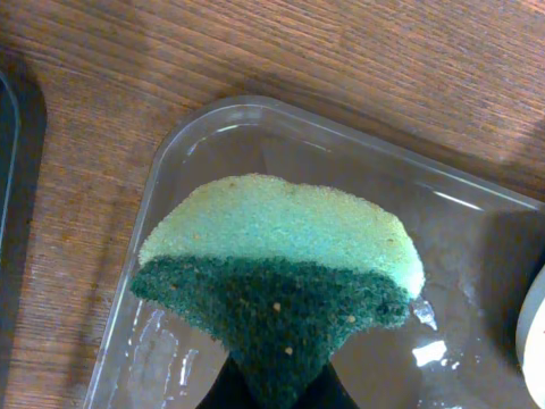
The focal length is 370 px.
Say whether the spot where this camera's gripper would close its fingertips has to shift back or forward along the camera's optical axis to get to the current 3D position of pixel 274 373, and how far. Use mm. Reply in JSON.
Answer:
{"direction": "back", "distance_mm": 30}

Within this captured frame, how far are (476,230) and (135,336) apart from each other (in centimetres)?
21.1

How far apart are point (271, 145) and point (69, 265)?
0.12 m

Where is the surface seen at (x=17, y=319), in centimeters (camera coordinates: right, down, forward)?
(-13.7, 6.2, 19.9)

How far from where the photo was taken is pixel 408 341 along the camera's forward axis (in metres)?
0.23

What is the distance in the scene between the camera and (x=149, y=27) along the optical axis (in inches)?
6.86

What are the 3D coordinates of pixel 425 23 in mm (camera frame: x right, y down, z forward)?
(80, -95, 190)

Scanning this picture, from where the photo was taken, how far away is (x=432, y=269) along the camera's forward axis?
0.739 ft

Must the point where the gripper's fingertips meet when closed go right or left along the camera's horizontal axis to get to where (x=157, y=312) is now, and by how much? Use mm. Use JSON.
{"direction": "left", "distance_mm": 65}

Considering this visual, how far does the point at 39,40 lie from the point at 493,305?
29.8 centimetres

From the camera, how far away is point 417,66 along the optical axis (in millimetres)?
195

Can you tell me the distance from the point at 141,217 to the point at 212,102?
0.220 ft

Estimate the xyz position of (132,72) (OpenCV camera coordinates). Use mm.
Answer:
(-67, -63, 178)

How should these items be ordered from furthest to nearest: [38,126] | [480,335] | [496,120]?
[480,335] > [496,120] > [38,126]

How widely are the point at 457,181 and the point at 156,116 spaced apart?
0.554 ft

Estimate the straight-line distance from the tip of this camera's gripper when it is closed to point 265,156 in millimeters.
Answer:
116

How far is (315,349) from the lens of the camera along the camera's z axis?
0.08 metres

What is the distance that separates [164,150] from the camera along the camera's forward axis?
0.572 ft

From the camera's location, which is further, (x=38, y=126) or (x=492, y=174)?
(x=492, y=174)

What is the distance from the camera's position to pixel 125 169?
0.617ft

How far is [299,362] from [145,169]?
0.485ft

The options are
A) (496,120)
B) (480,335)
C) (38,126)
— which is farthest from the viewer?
(480,335)

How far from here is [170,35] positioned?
0.18 metres

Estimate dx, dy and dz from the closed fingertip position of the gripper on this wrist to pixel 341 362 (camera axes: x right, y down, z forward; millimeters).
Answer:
(42, 67, 137)

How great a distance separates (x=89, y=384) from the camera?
214 mm

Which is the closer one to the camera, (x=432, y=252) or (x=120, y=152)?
(x=120, y=152)
